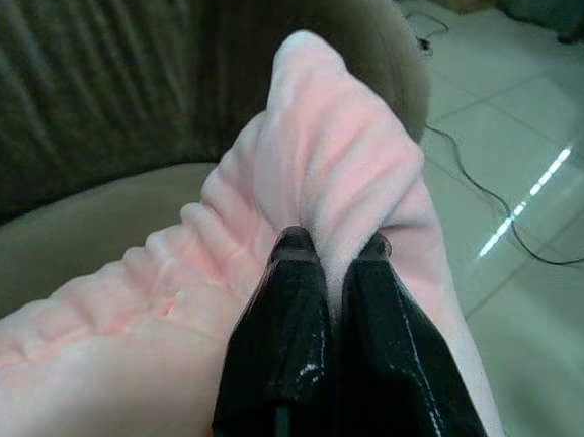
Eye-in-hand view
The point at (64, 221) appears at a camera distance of 514 millimeters.
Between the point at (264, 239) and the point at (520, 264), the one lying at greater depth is the point at (520, 264).
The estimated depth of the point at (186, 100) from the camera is 553 millimeters.
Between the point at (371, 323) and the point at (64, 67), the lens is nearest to the point at (371, 323).
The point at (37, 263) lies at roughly 465 millimeters from the camera.
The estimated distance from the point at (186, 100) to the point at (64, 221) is 221 millimeters.
